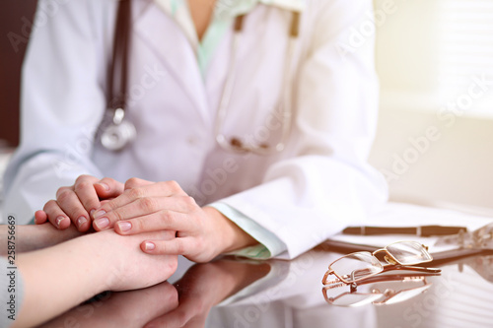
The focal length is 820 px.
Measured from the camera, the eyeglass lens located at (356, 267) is 81.2 cm away.
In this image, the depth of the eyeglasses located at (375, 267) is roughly 81.6 cm.
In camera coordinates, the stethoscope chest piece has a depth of 117.5 cm.
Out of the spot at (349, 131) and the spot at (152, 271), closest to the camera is the spot at (152, 271).
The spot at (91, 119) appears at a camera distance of 117.1 cm.
